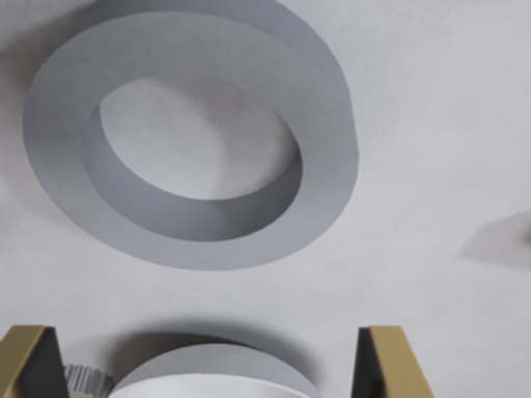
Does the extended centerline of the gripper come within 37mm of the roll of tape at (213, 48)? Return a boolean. false
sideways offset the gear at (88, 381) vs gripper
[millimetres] left: 98
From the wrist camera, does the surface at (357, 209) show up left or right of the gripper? right
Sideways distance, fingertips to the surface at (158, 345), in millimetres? left: 51
